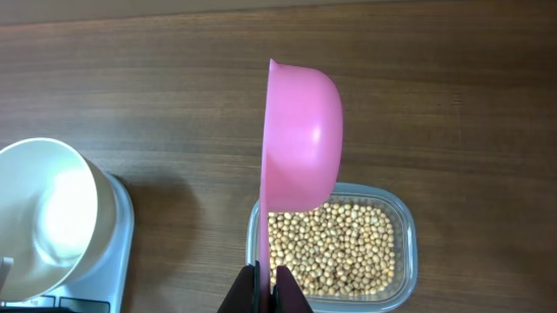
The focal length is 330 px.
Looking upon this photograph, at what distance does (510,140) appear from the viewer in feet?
1.314

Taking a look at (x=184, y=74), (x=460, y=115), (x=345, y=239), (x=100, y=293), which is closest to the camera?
(x=345, y=239)

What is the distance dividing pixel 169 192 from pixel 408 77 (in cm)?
34.9

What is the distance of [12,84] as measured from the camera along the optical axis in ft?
1.690

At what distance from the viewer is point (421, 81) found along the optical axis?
437mm

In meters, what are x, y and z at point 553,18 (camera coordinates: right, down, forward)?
(0.359, -0.180, 0.444)

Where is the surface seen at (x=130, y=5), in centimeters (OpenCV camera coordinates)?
(-23.0, -23.6, 50.6)

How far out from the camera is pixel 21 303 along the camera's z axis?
37.9 centimetres

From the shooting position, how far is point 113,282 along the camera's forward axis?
0.376 m

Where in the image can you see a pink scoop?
(300, 131)

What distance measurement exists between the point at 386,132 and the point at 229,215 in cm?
22.3

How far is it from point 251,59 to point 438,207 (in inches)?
12.36

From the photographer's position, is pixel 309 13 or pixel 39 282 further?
pixel 309 13

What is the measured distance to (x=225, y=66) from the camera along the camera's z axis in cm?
47.8

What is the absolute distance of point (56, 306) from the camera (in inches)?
14.84

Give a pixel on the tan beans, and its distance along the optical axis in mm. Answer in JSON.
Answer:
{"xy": [336, 248], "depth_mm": 342}

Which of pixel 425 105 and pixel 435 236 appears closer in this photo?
pixel 435 236

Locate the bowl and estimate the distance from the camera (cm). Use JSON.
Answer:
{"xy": [25, 217], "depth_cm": 38.9}

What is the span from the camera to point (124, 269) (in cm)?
38.7

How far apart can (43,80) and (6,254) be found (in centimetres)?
28.3
